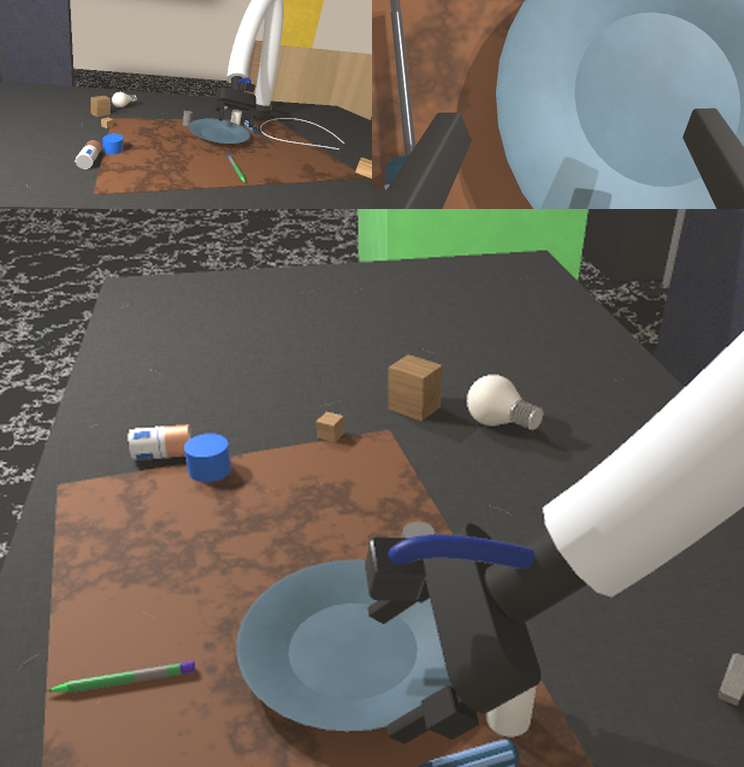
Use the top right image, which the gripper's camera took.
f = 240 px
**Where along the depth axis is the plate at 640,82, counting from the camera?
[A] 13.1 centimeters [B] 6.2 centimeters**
[A]

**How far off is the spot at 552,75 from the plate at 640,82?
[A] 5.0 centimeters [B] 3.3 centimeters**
[A]

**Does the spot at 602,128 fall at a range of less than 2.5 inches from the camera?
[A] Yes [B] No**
[B]

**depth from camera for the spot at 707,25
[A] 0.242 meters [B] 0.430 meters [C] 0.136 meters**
[C]

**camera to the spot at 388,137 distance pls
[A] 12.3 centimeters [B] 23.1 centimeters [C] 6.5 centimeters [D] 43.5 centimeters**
[A]

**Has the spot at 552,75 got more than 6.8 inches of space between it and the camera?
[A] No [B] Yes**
[A]

